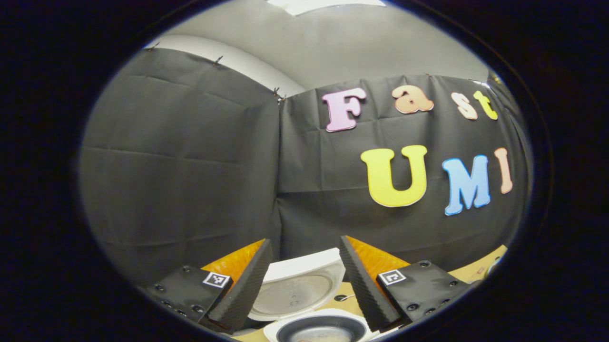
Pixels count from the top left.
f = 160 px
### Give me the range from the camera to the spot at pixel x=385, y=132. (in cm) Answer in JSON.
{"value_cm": 75.2}

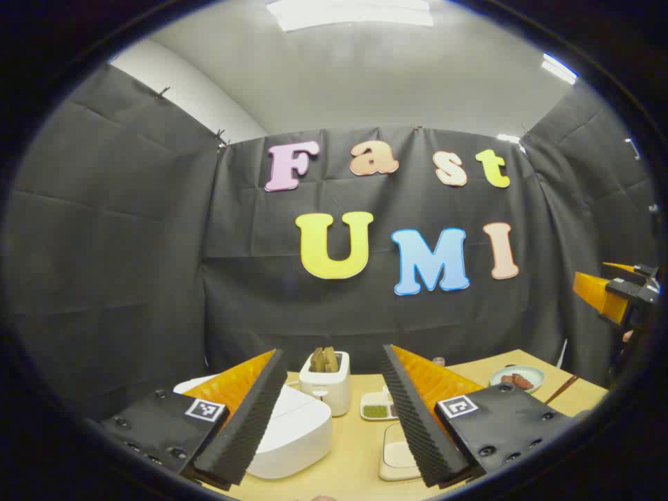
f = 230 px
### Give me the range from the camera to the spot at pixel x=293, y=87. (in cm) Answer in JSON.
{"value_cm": 198.4}

